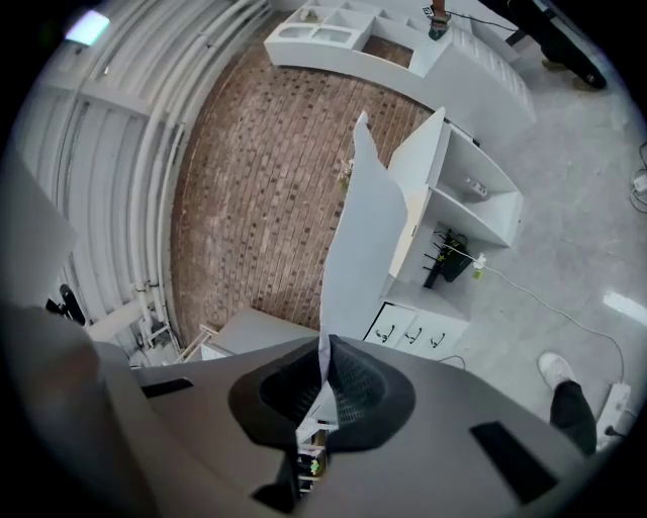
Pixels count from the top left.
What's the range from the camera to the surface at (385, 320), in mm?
706 mm.
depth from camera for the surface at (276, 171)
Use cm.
107.0 cm.
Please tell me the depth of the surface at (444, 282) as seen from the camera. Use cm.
110.6 cm.
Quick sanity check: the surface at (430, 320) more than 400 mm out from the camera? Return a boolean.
True
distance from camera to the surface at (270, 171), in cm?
107.1 cm.
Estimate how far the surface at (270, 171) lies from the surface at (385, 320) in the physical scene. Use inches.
51.2 in.
